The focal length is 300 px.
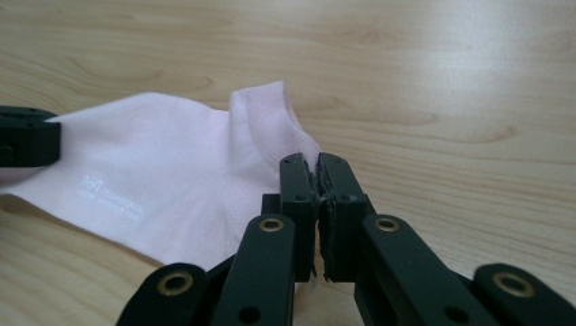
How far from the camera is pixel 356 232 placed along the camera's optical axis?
0.075 metres

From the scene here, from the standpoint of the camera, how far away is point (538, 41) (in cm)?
16.4

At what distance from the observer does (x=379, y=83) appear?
0.166m

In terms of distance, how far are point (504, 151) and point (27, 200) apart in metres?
0.233

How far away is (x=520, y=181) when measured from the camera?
4.82 inches

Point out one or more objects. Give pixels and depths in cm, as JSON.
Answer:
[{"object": "ribbed cuff", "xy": [265, 116], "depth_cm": 12.6}]

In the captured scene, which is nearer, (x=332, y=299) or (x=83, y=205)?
(x=332, y=299)

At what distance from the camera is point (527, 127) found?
136 millimetres

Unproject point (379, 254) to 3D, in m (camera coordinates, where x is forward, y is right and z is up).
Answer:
(0.061, 0.019, -0.019)

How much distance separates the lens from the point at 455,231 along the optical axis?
0.116 metres

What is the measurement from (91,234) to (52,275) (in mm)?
24

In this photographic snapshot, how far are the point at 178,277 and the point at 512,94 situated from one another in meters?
0.172

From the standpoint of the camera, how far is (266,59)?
0.637ft

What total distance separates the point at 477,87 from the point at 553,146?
0.144 ft

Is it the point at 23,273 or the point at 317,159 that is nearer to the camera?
the point at 317,159

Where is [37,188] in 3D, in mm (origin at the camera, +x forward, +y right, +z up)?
(151, -129, -13)

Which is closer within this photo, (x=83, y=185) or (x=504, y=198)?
(x=504, y=198)

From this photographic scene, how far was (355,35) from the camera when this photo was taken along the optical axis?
0.633ft
